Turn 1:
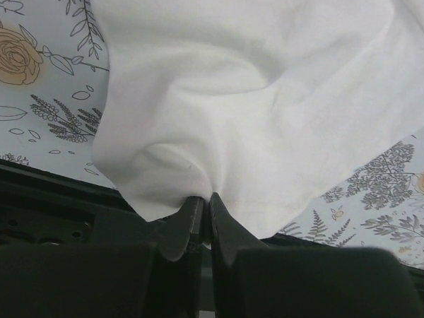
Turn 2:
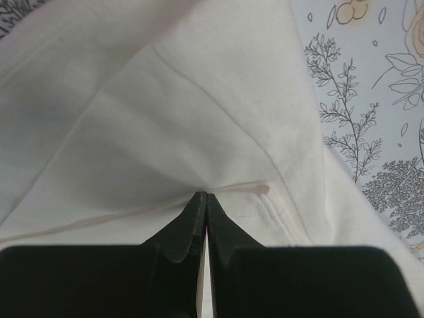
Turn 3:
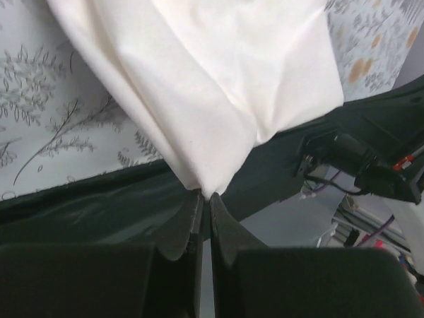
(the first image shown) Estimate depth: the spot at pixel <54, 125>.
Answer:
The z-distance from the camera to the spot at pixel <54, 125> is 14.9 centimetres.
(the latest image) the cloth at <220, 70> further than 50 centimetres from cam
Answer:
no
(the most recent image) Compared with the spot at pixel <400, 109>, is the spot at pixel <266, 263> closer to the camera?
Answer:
yes
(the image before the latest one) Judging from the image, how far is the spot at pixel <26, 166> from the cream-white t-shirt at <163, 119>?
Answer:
The spot at pixel <26, 166> and the cream-white t-shirt at <163, 119> are 6.4 centimetres apart.
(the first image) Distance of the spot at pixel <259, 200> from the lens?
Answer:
Relative to the camera, the spot at pixel <259, 200> sits at a depth of 20.0 centimetres.
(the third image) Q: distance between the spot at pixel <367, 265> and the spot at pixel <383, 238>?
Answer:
Measured in 3D, the distance from the spot at pixel <367, 265> to the spot at pixel <383, 238> is 81.5 centimetres.
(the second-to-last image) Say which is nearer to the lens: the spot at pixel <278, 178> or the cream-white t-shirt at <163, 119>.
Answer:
The nearer to the camera, of the spot at pixel <278, 178> and the cream-white t-shirt at <163, 119>, is the cream-white t-shirt at <163, 119>.
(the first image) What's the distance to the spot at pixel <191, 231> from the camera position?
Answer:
The camera's distance to the spot at pixel <191, 231> comes out to 9.0 centimetres.
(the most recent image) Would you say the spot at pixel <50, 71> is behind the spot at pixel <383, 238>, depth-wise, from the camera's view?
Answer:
no
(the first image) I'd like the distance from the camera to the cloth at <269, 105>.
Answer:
The depth of the cloth at <269, 105> is 16.6 centimetres.
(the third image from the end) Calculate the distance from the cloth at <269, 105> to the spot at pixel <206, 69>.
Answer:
The direct distance between the cloth at <269, 105> and the spot at pixel <206, 69> works out to 4.5 centimetres.
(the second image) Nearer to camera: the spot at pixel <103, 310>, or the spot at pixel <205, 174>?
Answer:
Depth-wise, of the spot at pixel <103, 310> and the spot at pixel <205, 174>, the nearer is the spot at pixel <103, 310>.
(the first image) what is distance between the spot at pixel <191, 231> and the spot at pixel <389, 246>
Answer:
In the real scene, the spot at pixel <191, 231> and the spot at pixel <389, 246> are separated by 29.2 centimetres, point to point.
